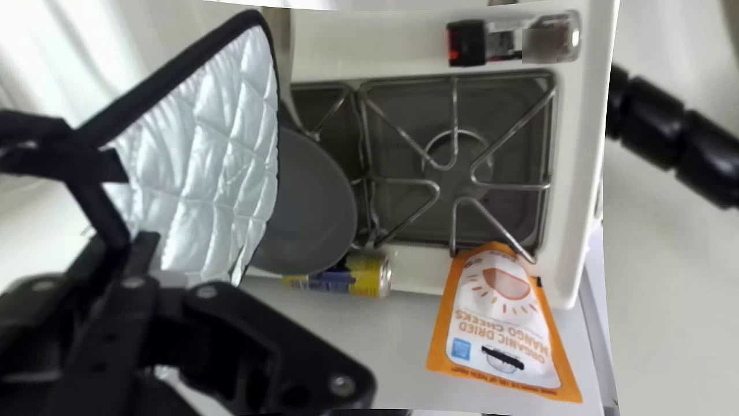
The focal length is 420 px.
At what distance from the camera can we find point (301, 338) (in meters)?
0.097

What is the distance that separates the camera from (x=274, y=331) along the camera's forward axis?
102 mm

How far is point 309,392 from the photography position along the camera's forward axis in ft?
0.290

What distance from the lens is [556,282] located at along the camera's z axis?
0.515 meters

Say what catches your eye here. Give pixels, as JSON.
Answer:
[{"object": "pan", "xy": [311, 214]}, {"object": "potholder", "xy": [220, 149]}]

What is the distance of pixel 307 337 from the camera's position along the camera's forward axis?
0.320 ft

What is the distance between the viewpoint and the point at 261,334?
0.330 ft
